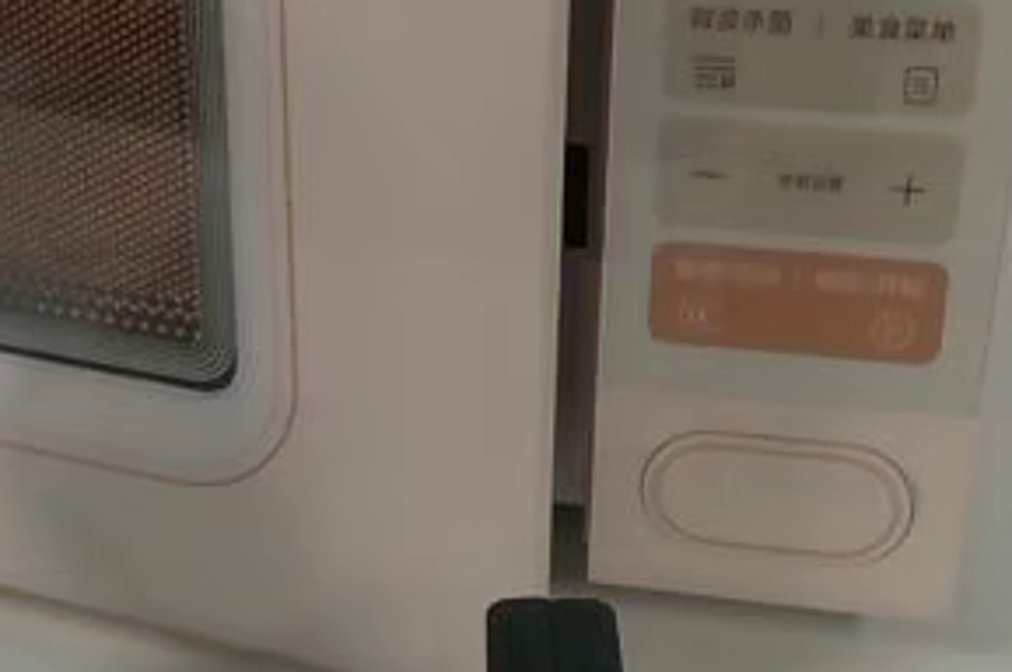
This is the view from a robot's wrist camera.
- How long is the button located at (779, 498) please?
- 58mm
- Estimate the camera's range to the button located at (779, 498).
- 295mm
